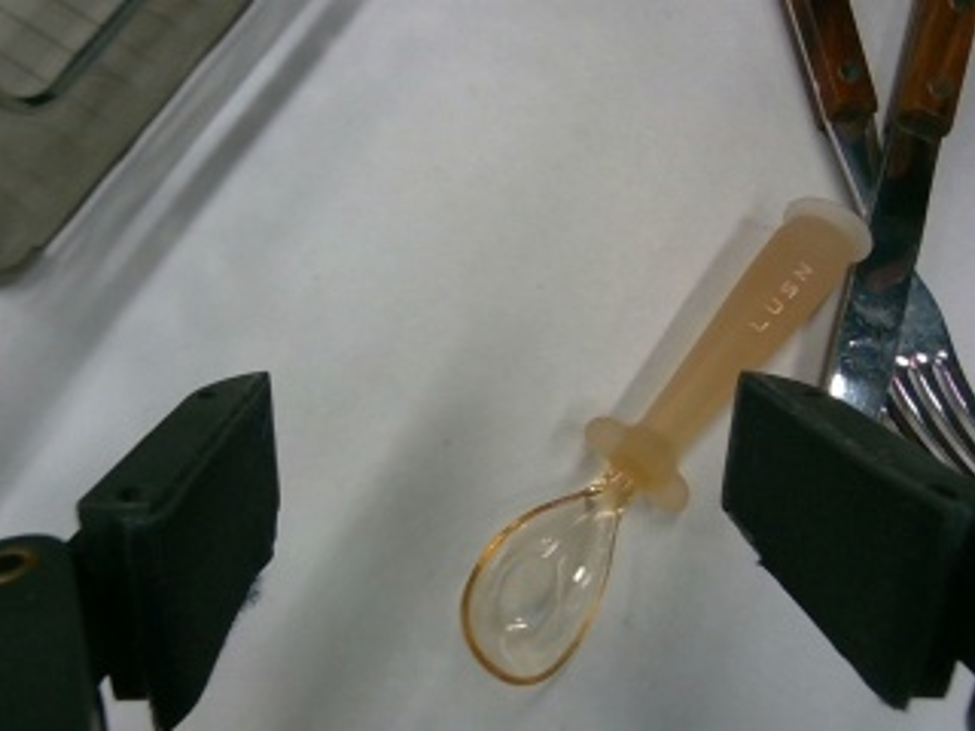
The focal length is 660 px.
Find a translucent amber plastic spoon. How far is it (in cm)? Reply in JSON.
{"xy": [534, 589], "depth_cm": 14.8}
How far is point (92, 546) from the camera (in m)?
0.064
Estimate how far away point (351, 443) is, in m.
0.154
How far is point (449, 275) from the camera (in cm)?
16.3
